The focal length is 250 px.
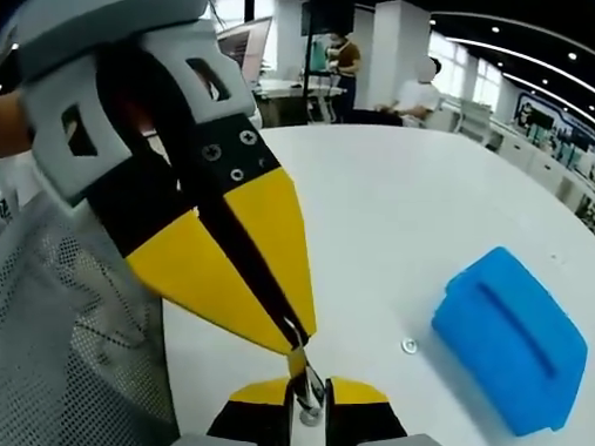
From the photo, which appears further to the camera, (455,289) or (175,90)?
(455,289)

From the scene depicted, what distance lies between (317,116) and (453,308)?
2.302m

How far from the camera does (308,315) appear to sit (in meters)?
0.064

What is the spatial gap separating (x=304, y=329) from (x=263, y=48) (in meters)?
0.724

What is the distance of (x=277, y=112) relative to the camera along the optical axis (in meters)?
2.466

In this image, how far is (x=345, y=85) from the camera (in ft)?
7.076

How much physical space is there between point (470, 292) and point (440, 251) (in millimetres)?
72

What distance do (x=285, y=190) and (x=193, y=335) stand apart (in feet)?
0.570

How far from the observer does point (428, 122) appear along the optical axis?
1.927m

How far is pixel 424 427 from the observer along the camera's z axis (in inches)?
4.53

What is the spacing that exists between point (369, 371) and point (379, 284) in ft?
0.302

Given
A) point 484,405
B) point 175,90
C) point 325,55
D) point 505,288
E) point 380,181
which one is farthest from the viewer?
point 325,55

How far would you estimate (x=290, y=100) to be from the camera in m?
2.284

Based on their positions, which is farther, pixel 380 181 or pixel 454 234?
pixel 380 181

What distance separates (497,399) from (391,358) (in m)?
0.108

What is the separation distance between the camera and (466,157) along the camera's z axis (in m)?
0.614

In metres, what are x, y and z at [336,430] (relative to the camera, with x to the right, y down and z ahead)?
(0.011, 0.061, 0.054)

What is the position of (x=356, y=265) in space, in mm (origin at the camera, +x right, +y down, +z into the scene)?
(61, 44, 251)

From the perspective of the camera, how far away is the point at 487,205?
38.0 centimetres

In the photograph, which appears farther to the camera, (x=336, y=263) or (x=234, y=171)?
(x=336, y=263)

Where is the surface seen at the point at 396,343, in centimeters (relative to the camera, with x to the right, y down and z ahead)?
(8.2, 9.8, 17.7)

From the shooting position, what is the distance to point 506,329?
0.170 metres

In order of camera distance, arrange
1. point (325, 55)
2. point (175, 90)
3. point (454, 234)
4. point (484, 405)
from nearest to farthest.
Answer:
point (175, 90), point (484, 405), point (454, 234), point (325, 55)
